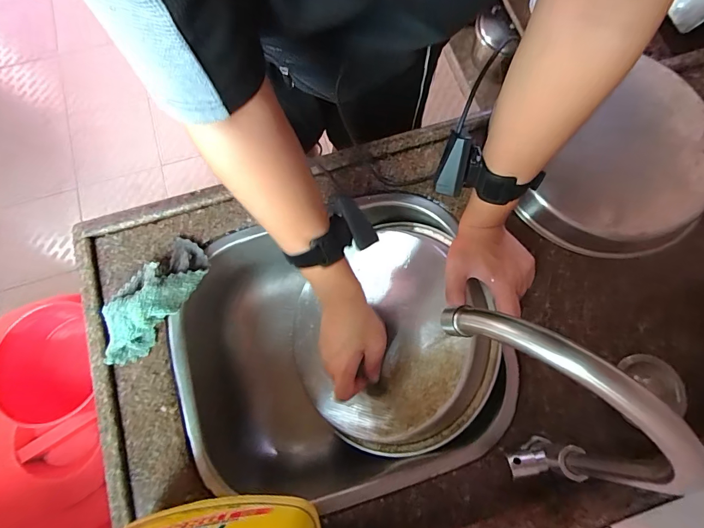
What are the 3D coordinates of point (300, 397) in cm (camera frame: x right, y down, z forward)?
(-8.1, 21.2, 61.0)

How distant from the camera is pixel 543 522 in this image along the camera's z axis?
0.38 metres

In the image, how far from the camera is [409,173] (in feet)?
1.74

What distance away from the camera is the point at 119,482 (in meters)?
0.42

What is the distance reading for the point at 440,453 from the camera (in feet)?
1.50

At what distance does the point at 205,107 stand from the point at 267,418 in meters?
0.46

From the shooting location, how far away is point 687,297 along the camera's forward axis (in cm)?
49.2

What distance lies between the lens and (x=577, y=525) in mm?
357

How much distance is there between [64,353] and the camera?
75.9cm

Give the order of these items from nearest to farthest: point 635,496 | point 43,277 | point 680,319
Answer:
point 635,496 → point 680,319 → point 43,277

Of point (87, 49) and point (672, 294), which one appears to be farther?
point (87, 49)

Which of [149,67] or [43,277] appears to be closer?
[149,67]

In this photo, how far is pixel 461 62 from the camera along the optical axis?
1.37m

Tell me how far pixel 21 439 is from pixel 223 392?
0.43 meters

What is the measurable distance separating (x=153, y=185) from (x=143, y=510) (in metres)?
1.19

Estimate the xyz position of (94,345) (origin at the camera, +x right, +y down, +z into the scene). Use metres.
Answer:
(-0.308, 0.098, 0.460)

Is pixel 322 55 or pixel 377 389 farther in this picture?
pixel 377 389

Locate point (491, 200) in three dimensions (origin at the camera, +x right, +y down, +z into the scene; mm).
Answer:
(153, -70, 422)

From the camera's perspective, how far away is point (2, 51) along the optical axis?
145.2cm

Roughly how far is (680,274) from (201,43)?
1.956ft

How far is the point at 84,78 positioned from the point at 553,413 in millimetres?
1877

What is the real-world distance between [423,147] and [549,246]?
0.711ft

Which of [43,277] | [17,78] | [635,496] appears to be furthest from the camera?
[17,78]
